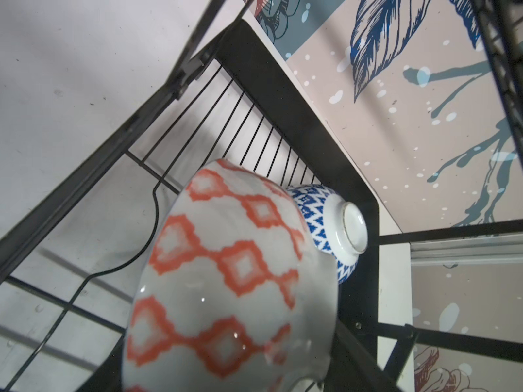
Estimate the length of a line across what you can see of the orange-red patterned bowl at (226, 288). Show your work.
True span ≈ 6.7 cm
Opposite edges: (145, 263), (335, 324)
Span in pixels = √((335 - 145)² + (324 - 263)²) = 200 px
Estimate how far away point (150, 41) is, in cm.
22.2
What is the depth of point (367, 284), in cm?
25.6
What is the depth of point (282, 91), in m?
0.247
